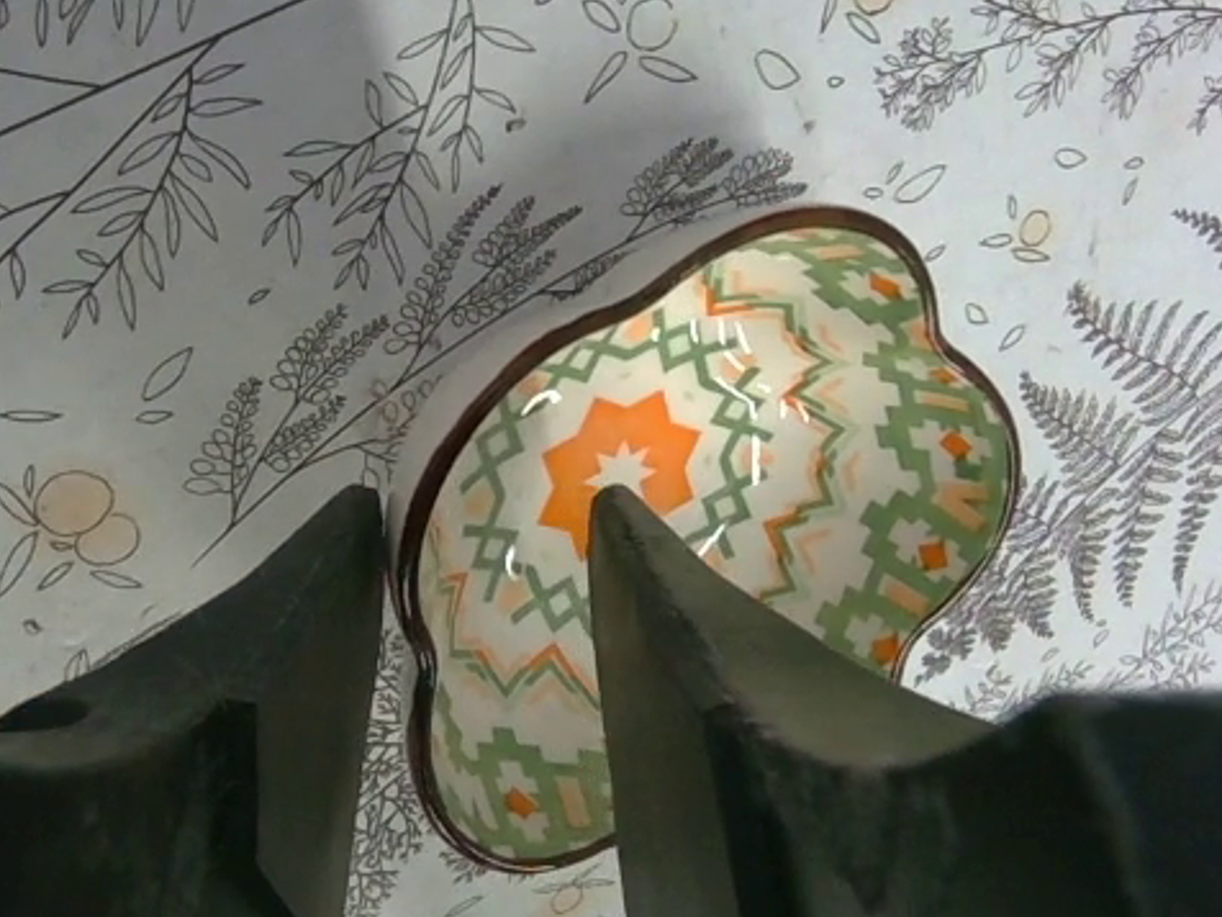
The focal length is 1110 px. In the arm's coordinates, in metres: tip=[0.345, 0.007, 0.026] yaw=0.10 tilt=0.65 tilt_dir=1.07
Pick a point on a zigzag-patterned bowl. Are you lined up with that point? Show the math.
Zigzag-patterned bowl: pixel (776, 440)
Going straight down, the gripper lands at: (423, 445)
Error right in the image ≈ 0.059 m
Error up in the image ≈ -0.005 m
Image right, in the arm's axes = (cos(yaw), sin(yaw)) = (cos(0.10), sin(0.10)) = (0.995, 0.100)
Image up, in the arm's axes = (-sin(yaw), cos(yaw)) = (-0.100, 0.995)
Move = error right · image right + error up · image up = 0.059 · (0.995, 0.100) + (-0.005) · (-0.100, 0.995) = (0.059, 0.001) m
Goal = tip + move = (0.345, 0.007) + (0.059, 0.001) = (0.404, 0.008) m
Distance to move = √(0.059² + 0.001²) = 0.059 m
Lined up (within 0.02 m)? 0.059 ≥ 0.02, so no
